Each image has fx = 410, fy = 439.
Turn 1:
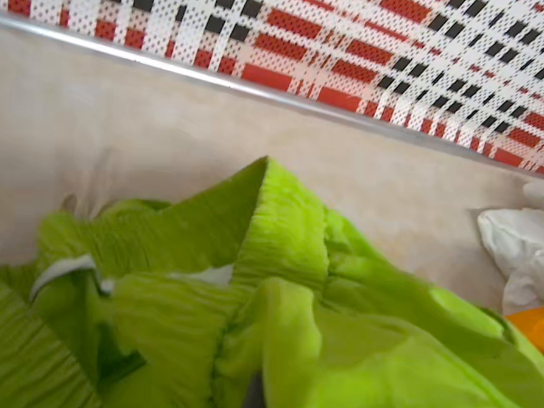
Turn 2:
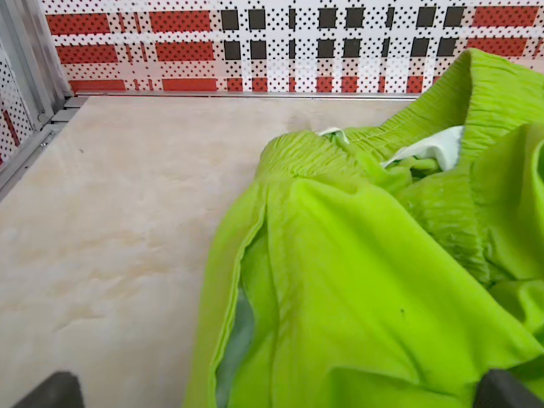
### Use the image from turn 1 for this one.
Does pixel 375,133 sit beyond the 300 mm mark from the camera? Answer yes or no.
yes

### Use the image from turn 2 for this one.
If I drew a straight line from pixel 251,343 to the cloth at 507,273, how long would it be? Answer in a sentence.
The vector from pixel 251,343 to the cloth at 507,273 has a length of 105 mm.

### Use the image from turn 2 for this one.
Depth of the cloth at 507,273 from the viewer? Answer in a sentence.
The camera sees the cloth at 507,273 at a depth of 168 mm.

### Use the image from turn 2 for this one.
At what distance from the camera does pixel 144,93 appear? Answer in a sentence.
Seen from the camera, pixel 144,93 lies at a depth of 508 mm.

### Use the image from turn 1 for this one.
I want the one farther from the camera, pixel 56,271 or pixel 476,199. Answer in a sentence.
Between pixel 56,271 and pixel 476,199, the one lying at greater depth is pixel 476,199.

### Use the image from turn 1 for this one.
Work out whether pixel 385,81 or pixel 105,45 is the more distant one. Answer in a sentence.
Between pixel 385,81 and pixel 105,45, the one lying at greater depth is pixel 385,81.

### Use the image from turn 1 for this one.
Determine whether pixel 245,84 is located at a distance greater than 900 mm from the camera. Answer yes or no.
no

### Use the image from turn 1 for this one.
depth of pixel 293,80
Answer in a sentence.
Pixel 293,80 appears at a camera distance of 535 mm.

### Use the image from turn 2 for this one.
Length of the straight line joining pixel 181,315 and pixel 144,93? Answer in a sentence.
A straight line from pixel 181,315 to pixel 144,93 would be 337 mm long.

